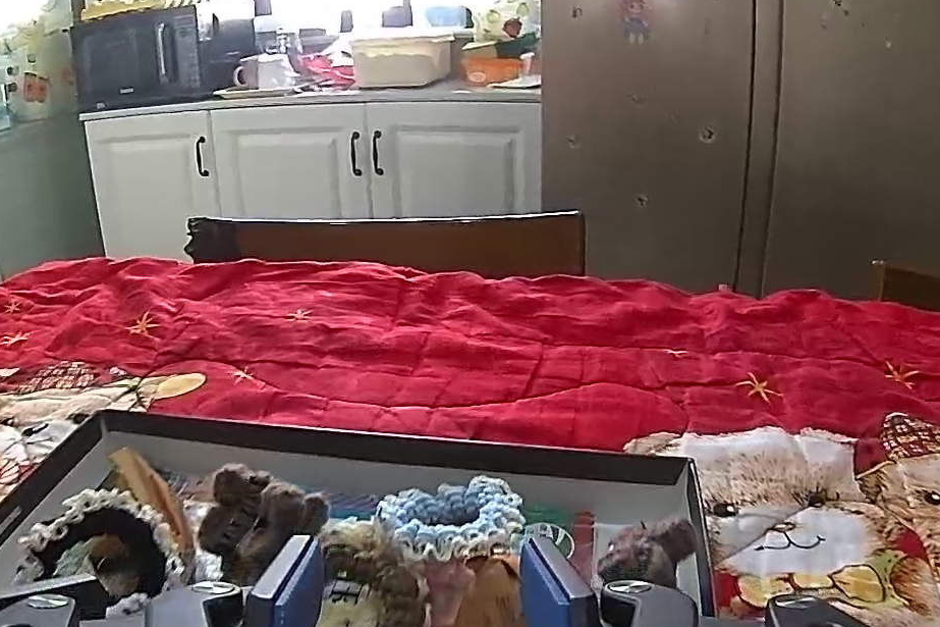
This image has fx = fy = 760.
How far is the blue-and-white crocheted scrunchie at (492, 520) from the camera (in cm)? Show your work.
True span ≈ 6.0 cm
Edges: (384, 535), (520, 508)
Span in pixels = √((520 - 384)² + (535 - 508)²) = 139 px
Distance from the camera = focal length · true span / span in pixels = 760 · 6.0 / 139 = 32.8 cm
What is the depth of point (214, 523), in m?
0.328
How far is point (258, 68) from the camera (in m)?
1.954
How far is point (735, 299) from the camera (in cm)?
59.6
